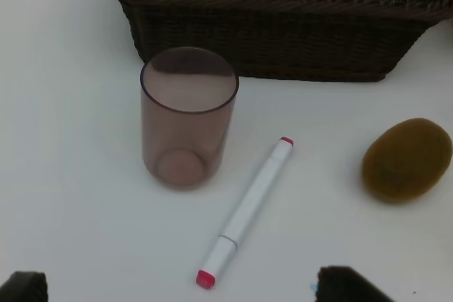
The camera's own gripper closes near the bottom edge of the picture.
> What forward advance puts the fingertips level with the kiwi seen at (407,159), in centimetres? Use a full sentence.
The approach depth from the fingertips to the kiwi seen at (407,159) is about 31.5 centimetres.
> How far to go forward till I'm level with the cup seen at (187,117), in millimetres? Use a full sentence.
Measured along the approach axis, the fingertips are short of the cup seen at (187,117) by 270 millimetres.
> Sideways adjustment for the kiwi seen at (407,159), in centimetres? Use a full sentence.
The left/right gap between the gripper fingers and the kiwi seen at (407,159) measures 18.9 centimetres right.
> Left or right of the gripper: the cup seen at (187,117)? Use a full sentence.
From the hand's current position, the cup seen at (187,117) is to the right.
